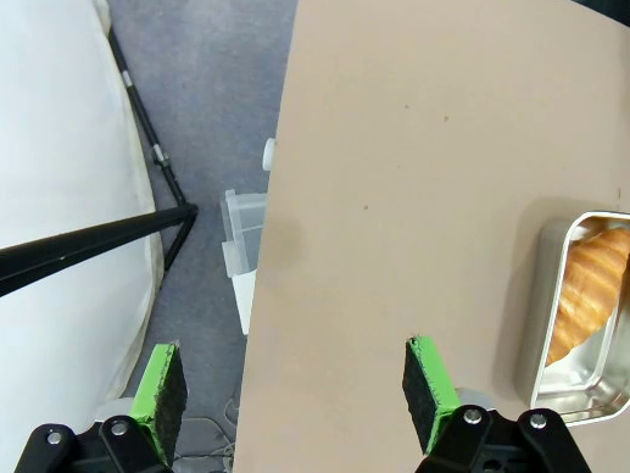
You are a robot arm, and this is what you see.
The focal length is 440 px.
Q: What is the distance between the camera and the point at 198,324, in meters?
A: 1.275
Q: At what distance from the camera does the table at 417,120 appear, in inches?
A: 13.0
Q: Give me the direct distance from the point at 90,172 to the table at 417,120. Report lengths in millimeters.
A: 785
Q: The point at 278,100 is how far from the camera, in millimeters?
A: 1193
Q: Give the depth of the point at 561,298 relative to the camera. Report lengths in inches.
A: 12.6
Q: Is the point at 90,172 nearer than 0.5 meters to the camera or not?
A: no
